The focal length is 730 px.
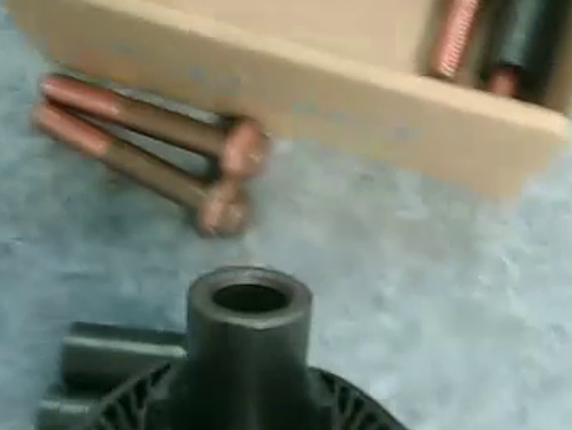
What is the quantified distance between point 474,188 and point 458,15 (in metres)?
0.05

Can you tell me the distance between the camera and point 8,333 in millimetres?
215

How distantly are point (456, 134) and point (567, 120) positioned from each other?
27 mm

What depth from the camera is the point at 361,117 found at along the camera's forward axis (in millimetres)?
196

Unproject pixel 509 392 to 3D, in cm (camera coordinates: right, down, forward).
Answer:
(6.3, 5.0, 20.3)

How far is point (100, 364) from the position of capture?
19.6 cm

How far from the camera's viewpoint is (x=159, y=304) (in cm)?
21.5

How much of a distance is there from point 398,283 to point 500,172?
43mm

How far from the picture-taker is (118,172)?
0.729 ft

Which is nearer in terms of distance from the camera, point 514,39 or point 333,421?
point 333,421

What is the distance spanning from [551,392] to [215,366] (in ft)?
0.43

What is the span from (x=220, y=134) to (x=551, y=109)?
0.09 m

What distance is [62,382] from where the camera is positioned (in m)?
0.20

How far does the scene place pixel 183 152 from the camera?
0.748 ft

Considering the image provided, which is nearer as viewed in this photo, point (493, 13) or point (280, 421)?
point (280, 421)

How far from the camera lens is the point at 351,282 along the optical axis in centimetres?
21.4

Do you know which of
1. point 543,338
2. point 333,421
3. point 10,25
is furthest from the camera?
point 10,25

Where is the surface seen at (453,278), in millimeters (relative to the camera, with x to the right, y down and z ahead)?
(49, 19, 213)

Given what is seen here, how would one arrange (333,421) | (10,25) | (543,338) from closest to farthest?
(333,421), (543,338), (10,25)

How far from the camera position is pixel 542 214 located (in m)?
0.22

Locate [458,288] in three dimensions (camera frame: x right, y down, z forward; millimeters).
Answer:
(50, 21, 212)
